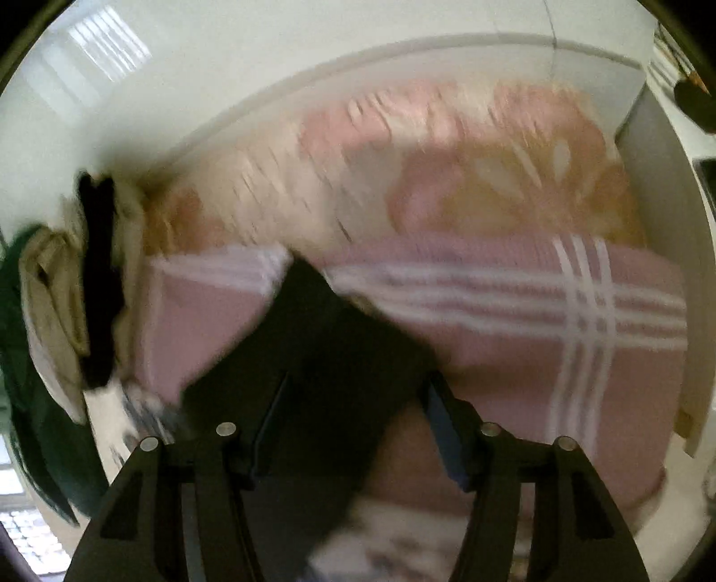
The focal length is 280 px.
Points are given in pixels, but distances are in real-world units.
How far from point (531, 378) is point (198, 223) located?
0.267 m

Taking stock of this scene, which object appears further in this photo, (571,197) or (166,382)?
(166,382)

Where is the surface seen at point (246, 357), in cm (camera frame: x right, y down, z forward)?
(-6.5, 3.0, 15.0)

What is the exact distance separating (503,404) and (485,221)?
9.3 cm

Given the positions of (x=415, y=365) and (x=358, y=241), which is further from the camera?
(x=358, y=241)

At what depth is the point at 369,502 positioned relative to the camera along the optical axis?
0.130 meters

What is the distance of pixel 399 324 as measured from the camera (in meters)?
0.134

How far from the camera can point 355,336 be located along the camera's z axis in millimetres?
133

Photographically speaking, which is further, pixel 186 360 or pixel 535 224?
pixel 186 360

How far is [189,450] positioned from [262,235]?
0.146m

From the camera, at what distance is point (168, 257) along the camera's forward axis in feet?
0.694

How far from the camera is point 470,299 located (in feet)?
0.412

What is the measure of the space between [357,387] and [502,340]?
0.073m

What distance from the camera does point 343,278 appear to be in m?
0.150

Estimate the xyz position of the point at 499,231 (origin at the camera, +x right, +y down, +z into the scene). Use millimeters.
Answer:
(75, -39, 128)

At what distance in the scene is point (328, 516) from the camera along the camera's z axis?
0.426ft

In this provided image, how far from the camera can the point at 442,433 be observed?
0.085 m

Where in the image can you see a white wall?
(269, 66)
